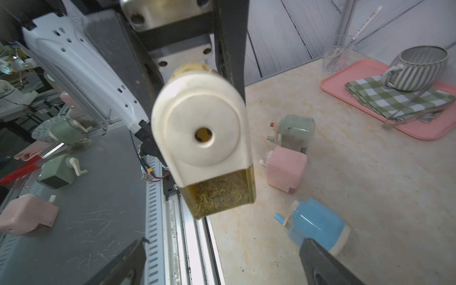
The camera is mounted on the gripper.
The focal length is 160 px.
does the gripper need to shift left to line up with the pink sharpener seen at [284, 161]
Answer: no
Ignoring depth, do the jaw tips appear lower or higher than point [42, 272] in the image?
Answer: higher
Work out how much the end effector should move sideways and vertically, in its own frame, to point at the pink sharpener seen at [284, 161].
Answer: 0.109 metres to the right, 0.062 metres down
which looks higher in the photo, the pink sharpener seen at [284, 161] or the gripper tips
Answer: the pink sharpener seen at [284, 161]
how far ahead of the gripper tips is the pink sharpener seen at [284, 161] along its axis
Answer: 0.199 metres
